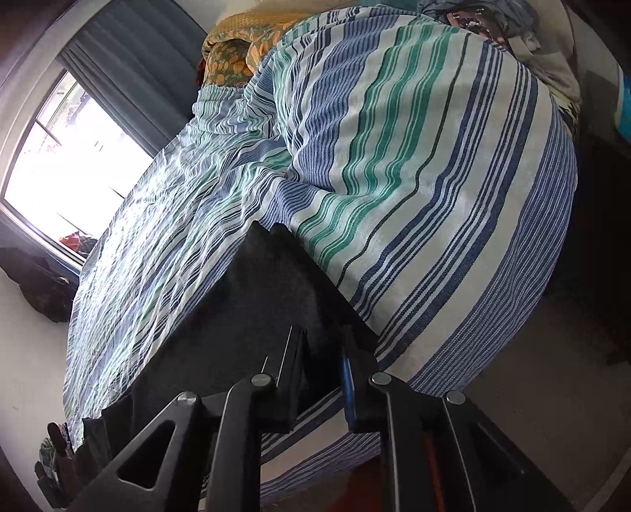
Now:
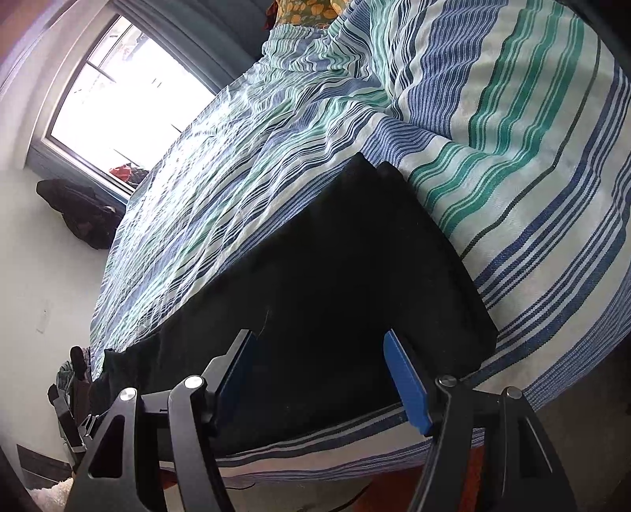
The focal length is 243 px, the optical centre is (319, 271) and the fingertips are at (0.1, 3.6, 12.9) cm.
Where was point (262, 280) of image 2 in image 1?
[202, 332]
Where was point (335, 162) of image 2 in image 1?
[246, 227]
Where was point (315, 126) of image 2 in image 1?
[234, 193]
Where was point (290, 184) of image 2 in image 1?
[215, 250]
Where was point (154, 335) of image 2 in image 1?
[127, 396]
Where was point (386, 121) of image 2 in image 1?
[282, 185]
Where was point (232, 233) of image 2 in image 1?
[176, 298]
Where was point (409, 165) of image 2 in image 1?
[297, 221]
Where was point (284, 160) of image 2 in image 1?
[210, 229]
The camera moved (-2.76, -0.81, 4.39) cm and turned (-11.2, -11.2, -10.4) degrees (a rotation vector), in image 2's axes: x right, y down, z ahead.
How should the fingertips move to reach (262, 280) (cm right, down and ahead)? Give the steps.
Match in image 1: (202, 332)
Lens distortion: too large to triangulate
Depth ~ 16.4 cm
Right of the camera = (x - centre x) * depth / focal length = (262 - 319) * 16.4 / 243 = -3.8 cm
Down from the camera = (y - centre y) * depth / focal length = (280 - 271) * 16.4 / 243 = 0.6 cm
From the fingertips = (right, down, depth) - fingertips = (-3.8, 0.6, 16.4) - (0.1, 3.6, 12.9) = (-3.9, -3.0, 3.5) cm
Between the fingers? no
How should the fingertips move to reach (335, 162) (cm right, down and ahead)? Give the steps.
Match in image 1: (246, 227)
Lens distortion: too large to triangulate
Depth ~ 19.2 cm
Right of the camera ~ 1.4 cm
Down from the camera ~ -9.3 cm
From the fingertips = (right, down, depth) - fingertips = (1.4, -9.3, 19.2) - (0.1, 3.6, 12.9) = (1.3, -12.9, 6.3) cm
Between the fingers? no
